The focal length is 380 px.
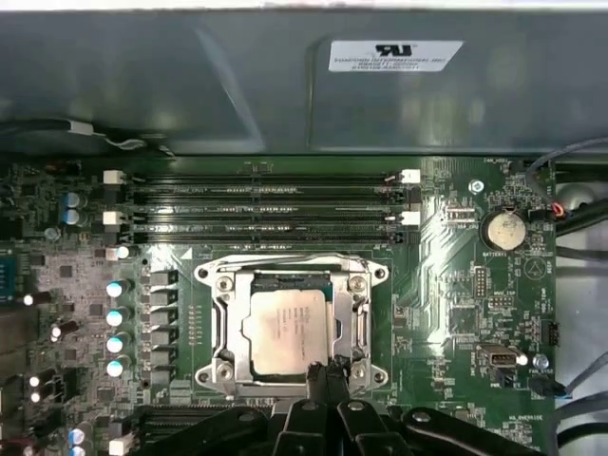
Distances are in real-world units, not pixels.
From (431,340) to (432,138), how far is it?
10.7 centimetres

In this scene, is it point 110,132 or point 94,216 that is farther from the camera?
point 94,216

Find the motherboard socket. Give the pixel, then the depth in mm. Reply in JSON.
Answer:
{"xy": [290, 322], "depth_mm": 195}

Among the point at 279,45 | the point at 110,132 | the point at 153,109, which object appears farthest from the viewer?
the point at 110,132

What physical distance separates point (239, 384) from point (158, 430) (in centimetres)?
4.9

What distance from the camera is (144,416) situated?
19.8cm

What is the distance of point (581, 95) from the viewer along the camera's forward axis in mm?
120

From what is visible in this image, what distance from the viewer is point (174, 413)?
19.8cm

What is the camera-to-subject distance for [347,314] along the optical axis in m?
0.20

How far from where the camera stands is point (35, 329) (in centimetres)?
20.1

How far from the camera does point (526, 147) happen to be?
192mm

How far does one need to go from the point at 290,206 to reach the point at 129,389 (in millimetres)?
133

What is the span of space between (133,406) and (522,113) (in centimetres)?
23.2

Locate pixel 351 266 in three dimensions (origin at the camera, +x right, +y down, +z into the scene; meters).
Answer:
(0.026, 0.018, 0.201)

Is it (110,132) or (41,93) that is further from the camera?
(110,132)

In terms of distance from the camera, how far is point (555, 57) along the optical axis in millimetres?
94

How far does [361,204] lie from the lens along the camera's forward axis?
0.658ft

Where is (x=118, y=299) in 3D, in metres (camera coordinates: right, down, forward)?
(-0.100, 0.036, 0.203)
